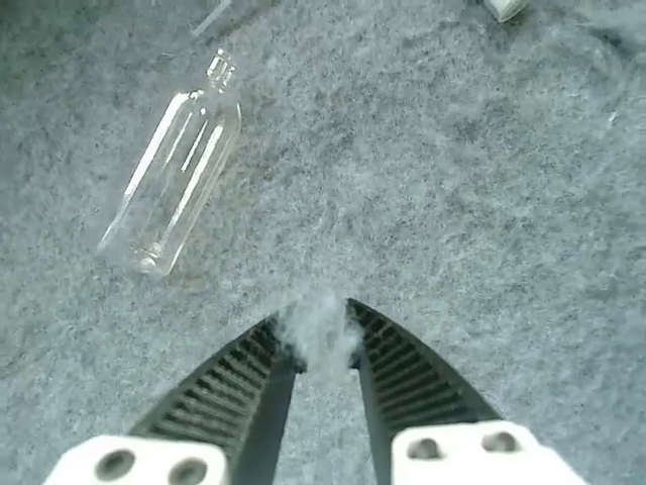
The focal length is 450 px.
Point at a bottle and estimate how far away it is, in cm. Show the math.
Pixel: (180, 166)
Edge pixels: (129, 266), (232, 64)
Size in the image = √((232 − 129)² + (266 − 64)²) = 227 px
Physical size ≈ 12.3 cm
Distance = focal length × physical size / size in the image = 450 × 12.3 / 227 = 24.4 cm
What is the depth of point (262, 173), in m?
0.237
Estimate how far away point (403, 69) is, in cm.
22.5
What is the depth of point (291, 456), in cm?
22.4
